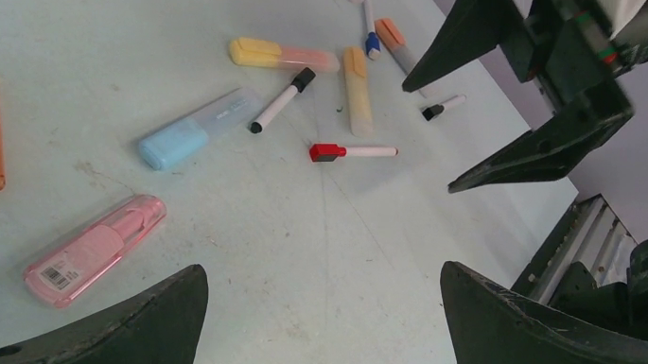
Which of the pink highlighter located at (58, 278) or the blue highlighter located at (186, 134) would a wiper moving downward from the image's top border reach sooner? The blue highlighter.
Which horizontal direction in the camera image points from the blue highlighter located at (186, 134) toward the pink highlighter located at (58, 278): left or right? Left.
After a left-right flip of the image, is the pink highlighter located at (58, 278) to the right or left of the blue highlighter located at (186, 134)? Right.
